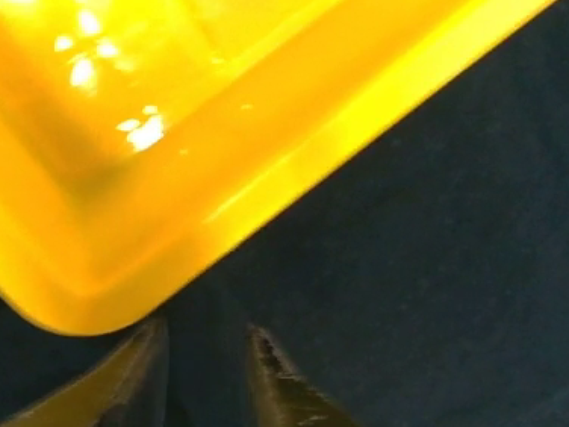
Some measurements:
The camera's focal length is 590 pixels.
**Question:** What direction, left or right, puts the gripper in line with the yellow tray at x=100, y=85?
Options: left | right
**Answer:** left

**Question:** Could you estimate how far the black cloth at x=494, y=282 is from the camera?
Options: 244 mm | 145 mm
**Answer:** 244 mm

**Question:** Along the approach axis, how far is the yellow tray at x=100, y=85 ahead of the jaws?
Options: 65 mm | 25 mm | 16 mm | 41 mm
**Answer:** 65 mm

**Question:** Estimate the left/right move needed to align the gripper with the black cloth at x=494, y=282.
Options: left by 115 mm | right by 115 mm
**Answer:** right by 115 mm

